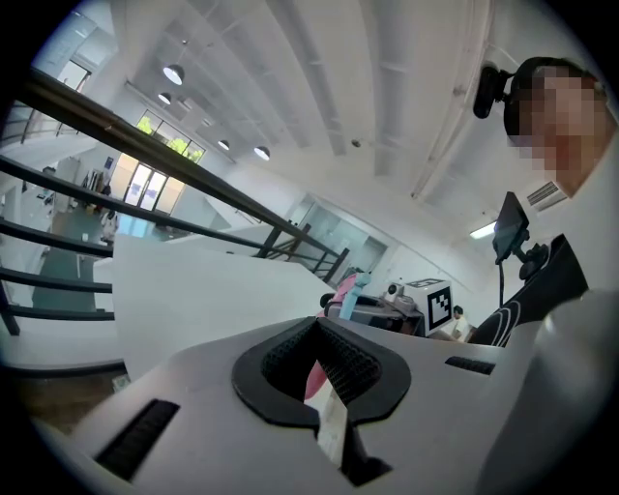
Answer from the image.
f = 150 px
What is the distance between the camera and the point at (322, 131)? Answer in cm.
415.2 centimeters.

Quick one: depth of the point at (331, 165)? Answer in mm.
5074 millimeters.

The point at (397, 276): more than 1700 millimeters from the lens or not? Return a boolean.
True

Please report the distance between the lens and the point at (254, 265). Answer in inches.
32.6 inches.

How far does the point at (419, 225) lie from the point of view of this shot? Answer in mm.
3889 millimeters.

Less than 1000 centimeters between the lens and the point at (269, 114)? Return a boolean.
True

